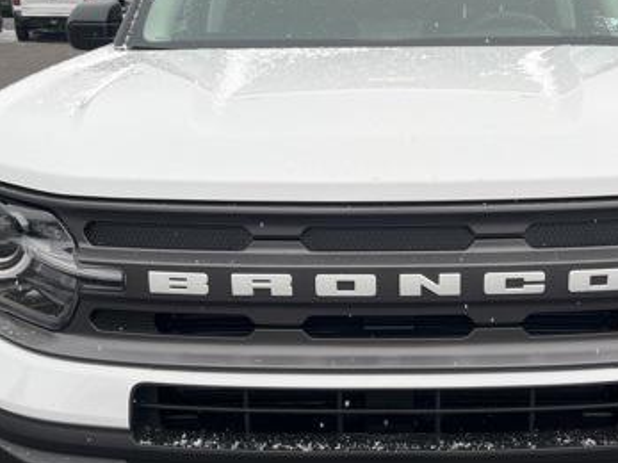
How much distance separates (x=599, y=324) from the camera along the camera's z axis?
161cm

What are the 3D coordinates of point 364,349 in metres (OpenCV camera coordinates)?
(0.10, 0.21, 1.59)

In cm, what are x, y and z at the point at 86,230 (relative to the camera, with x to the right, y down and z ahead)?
(-41, 0, 168)

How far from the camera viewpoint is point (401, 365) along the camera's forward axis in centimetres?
156

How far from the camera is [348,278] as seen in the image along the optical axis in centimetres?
156

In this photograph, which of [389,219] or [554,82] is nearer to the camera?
[389,219]

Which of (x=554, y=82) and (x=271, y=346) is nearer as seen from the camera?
(x=271, y=346)

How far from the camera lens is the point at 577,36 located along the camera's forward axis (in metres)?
2.80

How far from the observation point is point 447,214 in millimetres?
1552

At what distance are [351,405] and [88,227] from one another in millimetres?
587

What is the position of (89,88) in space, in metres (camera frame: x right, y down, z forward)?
(-0.53, -0.35, 2.21)

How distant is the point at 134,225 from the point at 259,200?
0.25m

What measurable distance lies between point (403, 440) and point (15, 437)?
0.73m

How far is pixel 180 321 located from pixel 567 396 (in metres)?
0.73

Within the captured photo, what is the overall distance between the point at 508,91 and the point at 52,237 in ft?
3.35

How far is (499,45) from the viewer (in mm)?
2664

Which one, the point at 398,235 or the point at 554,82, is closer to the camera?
the point at 398,235

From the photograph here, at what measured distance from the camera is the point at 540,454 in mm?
1543

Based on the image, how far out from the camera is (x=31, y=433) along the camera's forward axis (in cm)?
168

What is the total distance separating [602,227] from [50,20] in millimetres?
21340

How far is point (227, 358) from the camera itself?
1.61m
